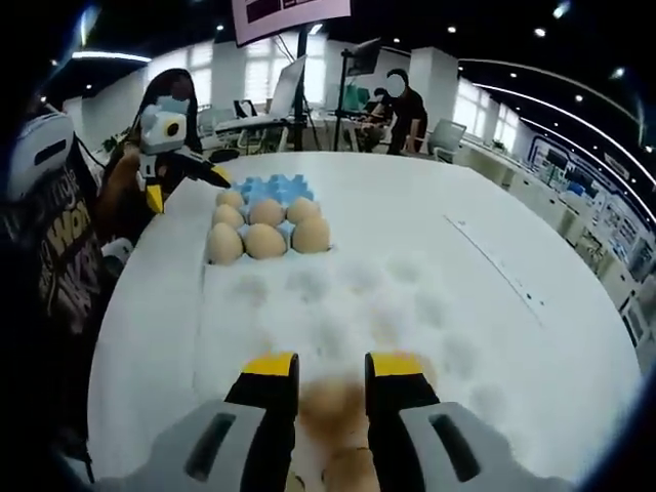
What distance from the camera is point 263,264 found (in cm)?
20.5

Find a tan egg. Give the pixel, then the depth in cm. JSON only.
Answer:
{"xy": [331, 402], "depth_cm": 11.9}

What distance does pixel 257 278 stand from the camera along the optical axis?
0.19m

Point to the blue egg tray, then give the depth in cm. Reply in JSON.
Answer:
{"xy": [269, 187], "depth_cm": 34.7}

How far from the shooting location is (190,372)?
0.13 m

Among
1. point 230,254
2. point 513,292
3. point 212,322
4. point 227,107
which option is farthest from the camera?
point 227,107

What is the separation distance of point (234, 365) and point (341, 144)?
95.51 inches

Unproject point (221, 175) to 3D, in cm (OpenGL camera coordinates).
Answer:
(-18.0, 12.7, -30.8)

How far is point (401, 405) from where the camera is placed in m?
0.06

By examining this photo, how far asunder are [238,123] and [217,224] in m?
0.65

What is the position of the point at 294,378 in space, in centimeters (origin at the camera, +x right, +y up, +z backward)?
(-1.5, -5.3, -8.0)

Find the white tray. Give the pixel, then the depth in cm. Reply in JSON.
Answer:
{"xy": [431, 308], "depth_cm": 20.0}

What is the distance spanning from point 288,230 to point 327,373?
16.0 cm

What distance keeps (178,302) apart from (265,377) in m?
0.17

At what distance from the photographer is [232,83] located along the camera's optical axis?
2736 millimetres

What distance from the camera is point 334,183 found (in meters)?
0.45

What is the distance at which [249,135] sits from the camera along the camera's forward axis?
2.08m

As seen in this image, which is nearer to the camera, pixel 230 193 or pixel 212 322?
pixel 212 322

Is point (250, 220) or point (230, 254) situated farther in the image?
point (250, 220)

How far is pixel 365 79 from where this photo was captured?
10.233 ft
